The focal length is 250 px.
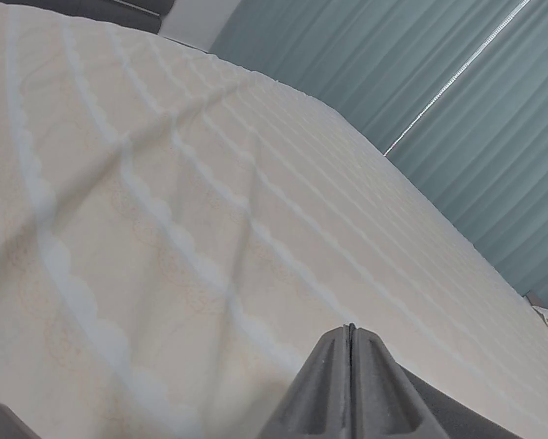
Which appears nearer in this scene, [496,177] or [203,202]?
[203,202]

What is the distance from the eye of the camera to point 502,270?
1144mm

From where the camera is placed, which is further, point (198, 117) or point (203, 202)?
point (198, 117)

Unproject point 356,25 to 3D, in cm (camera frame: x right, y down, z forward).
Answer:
(45.5, -124.4, 130.8)

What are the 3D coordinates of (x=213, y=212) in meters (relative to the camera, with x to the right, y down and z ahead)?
(-0.051, -0.005, 0.218)

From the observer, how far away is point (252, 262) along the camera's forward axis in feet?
0.675

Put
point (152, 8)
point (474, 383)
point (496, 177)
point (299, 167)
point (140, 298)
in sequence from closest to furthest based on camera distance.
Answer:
1. point (140, 298)
2. point (474, 383)
3. point (299, 167)
4. point (496, 177)
5. point (152, 8)

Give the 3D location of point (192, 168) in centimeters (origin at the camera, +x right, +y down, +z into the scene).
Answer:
(-7.8, -4.6, 24.2)

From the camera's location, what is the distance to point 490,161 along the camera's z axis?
106.1 centimetres

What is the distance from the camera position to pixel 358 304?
23.4 centimetres

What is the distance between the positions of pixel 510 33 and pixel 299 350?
1809 mm

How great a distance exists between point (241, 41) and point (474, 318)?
2.265 metres

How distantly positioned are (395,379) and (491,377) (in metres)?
0.372

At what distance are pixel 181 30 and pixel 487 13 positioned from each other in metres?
2.166

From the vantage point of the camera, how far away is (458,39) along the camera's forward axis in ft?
3.260

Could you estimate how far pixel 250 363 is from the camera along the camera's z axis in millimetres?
146

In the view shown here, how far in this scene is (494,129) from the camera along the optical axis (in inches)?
39.71

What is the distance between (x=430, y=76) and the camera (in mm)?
1145

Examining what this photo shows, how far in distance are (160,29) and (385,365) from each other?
2313mm

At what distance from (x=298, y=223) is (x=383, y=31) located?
5.306ft

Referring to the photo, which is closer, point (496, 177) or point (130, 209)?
point (130, 209)

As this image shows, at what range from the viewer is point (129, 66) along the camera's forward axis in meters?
0.296

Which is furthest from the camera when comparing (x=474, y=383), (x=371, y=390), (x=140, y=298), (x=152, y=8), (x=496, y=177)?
(x=152, y=8)
